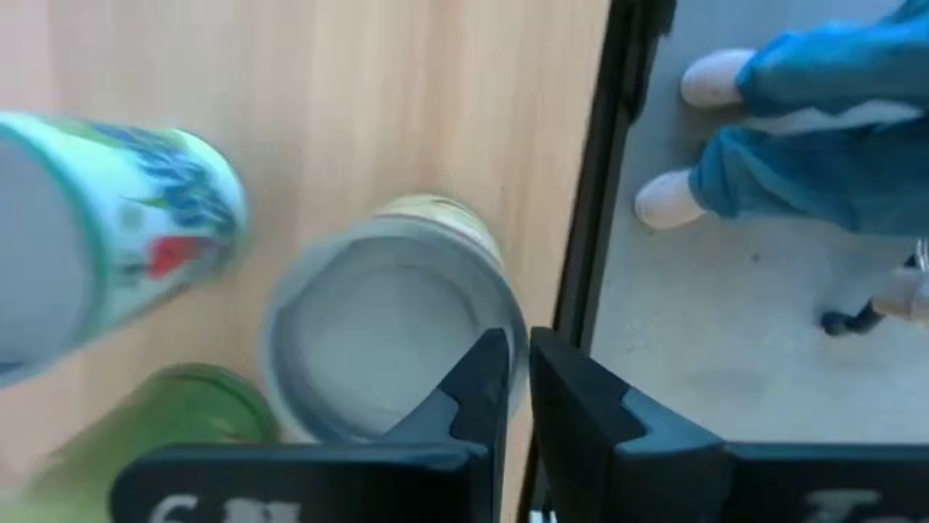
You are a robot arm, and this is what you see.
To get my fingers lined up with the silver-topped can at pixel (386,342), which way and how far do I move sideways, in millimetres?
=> 32 millimetres left
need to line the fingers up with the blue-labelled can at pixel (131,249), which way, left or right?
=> Left
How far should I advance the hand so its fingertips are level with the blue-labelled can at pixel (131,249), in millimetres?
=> 13 millimetres
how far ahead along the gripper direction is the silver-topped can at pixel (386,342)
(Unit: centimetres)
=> 1.2 centimetres
